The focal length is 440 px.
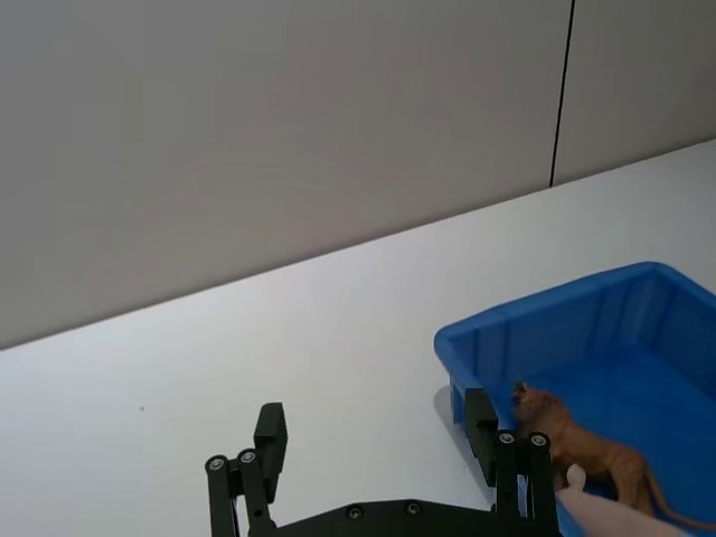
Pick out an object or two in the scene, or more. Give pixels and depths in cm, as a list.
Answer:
- brown doll [570,430]: 25.5 cm
- box [538,308]: 28.7 cm

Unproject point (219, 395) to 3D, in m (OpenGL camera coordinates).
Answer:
(-0.111, -0.106, -0.349)

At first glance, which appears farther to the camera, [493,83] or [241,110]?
[493,83]

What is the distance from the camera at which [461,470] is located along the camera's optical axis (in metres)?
0.28

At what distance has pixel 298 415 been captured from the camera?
1.074 feet

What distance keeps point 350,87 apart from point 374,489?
341 millimetres

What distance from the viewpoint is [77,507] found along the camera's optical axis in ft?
0.93

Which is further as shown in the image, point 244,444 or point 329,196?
point 329,196

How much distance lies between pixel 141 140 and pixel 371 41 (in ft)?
0.73

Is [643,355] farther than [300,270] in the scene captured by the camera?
No

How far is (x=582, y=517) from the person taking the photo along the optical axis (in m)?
0.20

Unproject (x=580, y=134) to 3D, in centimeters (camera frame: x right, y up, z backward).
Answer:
(27.3, 15.8, -54.2)

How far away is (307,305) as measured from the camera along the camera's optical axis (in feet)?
1.40

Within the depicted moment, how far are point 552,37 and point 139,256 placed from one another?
48.0 centimetres

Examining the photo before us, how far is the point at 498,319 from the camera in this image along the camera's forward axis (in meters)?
0.28

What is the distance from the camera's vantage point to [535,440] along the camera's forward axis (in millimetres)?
155

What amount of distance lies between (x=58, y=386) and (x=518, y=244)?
45.2 cm

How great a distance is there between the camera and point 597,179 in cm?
56.5
